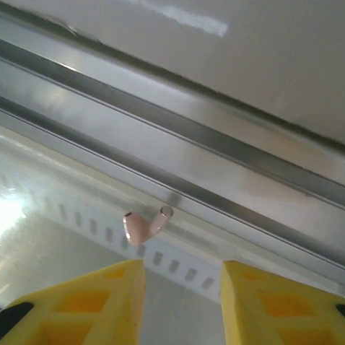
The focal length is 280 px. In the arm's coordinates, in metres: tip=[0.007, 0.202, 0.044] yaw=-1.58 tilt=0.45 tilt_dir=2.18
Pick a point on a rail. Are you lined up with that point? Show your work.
Rail: at (289, 212)
Spot straight below the gripper: (215, 196)
Error right in the image ≈ 0.030 m
Error up in the image ≈ 0.003 m
Image right, in the arm's axes = (cos(yaw), sin(yaw)) = (cos(-1.58), sin(-1.58)) = (-0.009, -1.000)
Image up, in the arm's axes = (-sin(yaw), cos(yaw)) = (1.000, -0.009)
Move = error right × image right + error up × image up = 0.030 × (-0.009, -1.000) + 0.003 × (1.000, -0.009) = (0.003, -0.030) m
New position = tip + move = (0.007, 0.202) + (0.003, -0.030) = (0.010, 0.172) m
Distance to move = √(0.003² + (-0.030)²) = 0.030 m
Lined up (within 0.02 m)? 0.030 ≥ 0.02, so no
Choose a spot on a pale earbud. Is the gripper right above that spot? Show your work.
Pale earbud: at (143, 223)
Spot straight below the gripper: (215, 196)
Error right in the image ≈ -0.033 m
Error up in the image ≈ -0.024 m
Image right, in the arm's axes = (cos(yaw), sin(yaw)) = (cos(-1.58), sin(-1.58)) = (-0.009, -1.000)
Image up, in the arm's axes = (-sin(yaw), cos(yaw)) = (1.000, -0.009)
Move = error right × image right + error up × image up = -0.033 × (-0.009, -1.000) + (-0.024) × (1.000, -0.009) = (-0.024, 0.033) m
New position = tip + move = (0.007, 0.202) + (-0.024, 0.033) = (-0.017, 0.235) m
Distance to move = √((-0.024)² + 0.033²) = 0.041 m
Lined up (within 0.02 m)? 0.041 ≥ 0.02, so no
